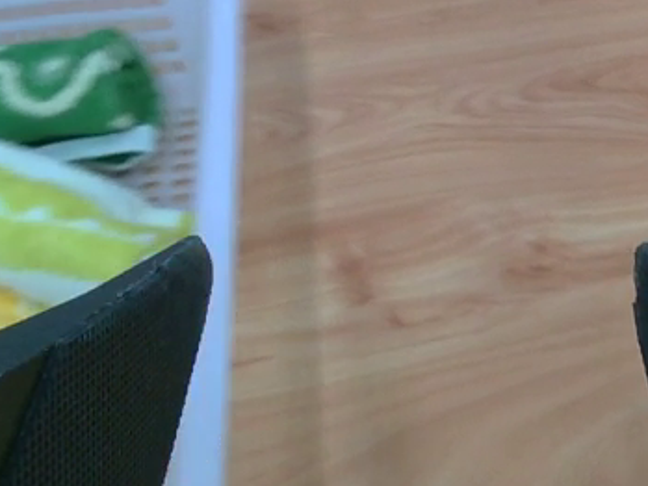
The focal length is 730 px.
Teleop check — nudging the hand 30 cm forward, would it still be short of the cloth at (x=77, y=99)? no
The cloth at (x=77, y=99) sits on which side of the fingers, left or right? left
